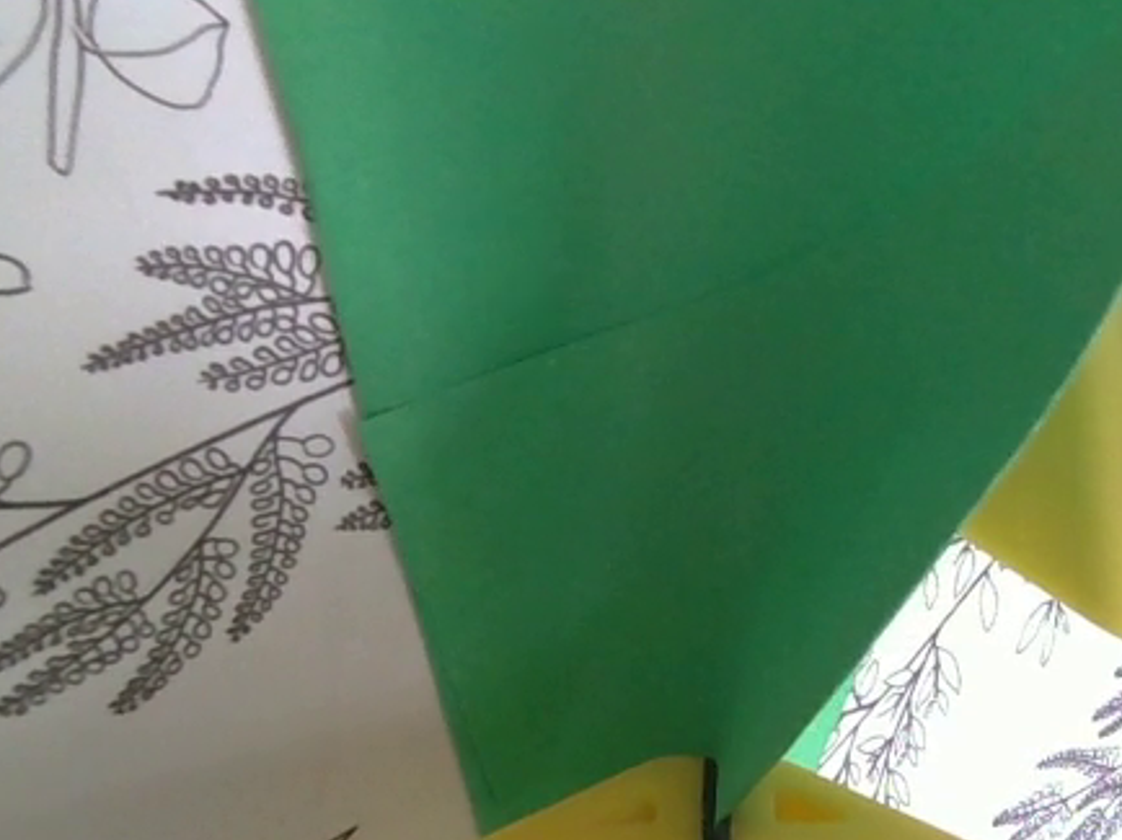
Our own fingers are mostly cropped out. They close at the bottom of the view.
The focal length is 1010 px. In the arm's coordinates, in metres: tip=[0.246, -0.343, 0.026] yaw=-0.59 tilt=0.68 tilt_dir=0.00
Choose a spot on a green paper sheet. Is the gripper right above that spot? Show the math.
Green paper sheet: at (748, 153)
Where the gripper would land: (653, 765)
Offset right in the image ≈ 0.005 m
Offset up in the image ≈ 0.060 m
Image right, in the arm's axes = (cos(yaw), sin(yaw)) = (cos(-0.59), sin(-0.59)) = (0.831, -0.556)
Image up, in the arm's axes = (-sin(yaw), cos(yaw)) = (0.556, 0.831)
Move = offset right × image right + offset up × image up = 0.005 × (0.831, -0.556) + 0.060 × (0.556, 0.831) = (0.038, 0.047) m
New position = tip + move = (0.246, -0.343) + (0.038, 0.047) = (0.284, -0.296) m
Distance to move = √(0.038² + 0.047²) = 0.060 m
Lined up (within 0.02 m)? 0.060 ≥ 0.02, so no
